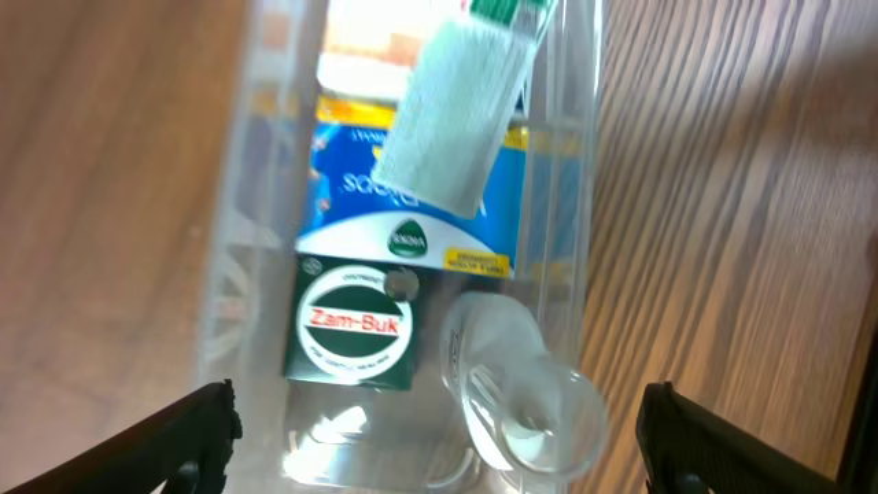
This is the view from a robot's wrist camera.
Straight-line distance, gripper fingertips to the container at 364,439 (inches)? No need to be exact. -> 7 in
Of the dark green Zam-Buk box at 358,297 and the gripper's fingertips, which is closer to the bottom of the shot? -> The gripper's fingertips
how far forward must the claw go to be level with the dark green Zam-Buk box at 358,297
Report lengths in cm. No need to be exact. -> 13 cm
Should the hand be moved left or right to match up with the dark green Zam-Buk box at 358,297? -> Left
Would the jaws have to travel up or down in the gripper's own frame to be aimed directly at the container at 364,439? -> Down
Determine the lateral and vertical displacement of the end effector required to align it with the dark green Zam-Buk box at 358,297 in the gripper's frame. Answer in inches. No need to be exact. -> Left 2 in, down 2 in
